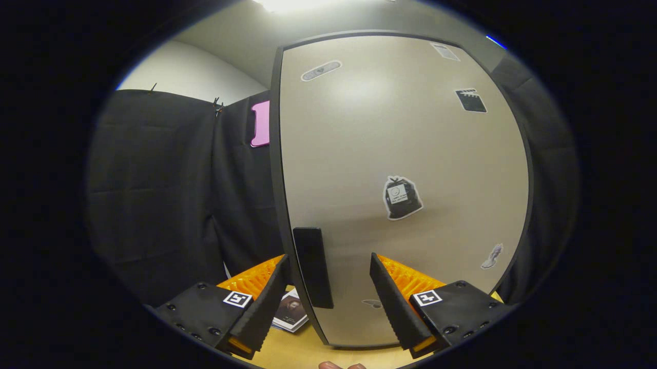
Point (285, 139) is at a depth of 20.8 centimeters.
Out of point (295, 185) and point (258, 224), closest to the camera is point (295, 185).
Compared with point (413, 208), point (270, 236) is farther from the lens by 60.4 centimeters.
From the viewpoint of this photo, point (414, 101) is 15.6 centimeters away.
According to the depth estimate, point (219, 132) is 80.2 centimeters from the camera.
